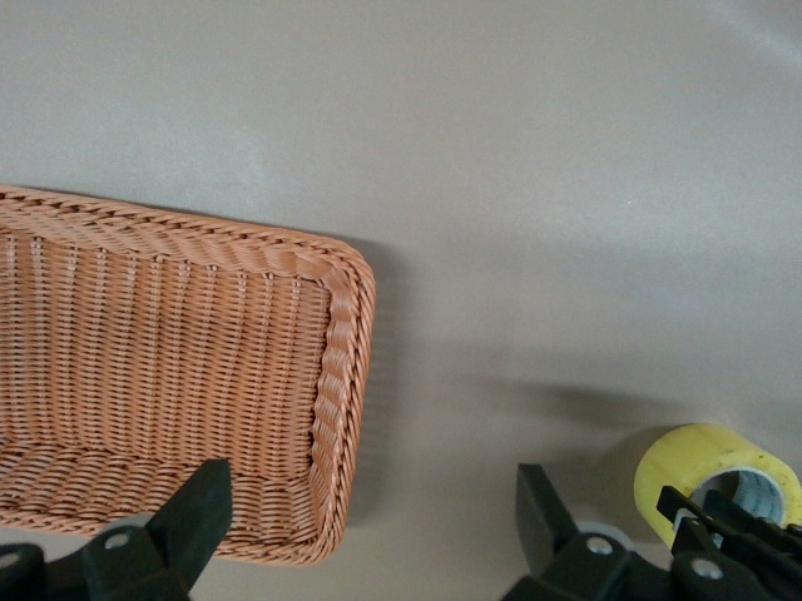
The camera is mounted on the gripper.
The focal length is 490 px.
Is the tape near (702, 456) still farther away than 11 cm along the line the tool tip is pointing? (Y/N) Y.
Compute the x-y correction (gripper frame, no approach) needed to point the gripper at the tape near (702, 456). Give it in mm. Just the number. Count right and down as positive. [242, 73]
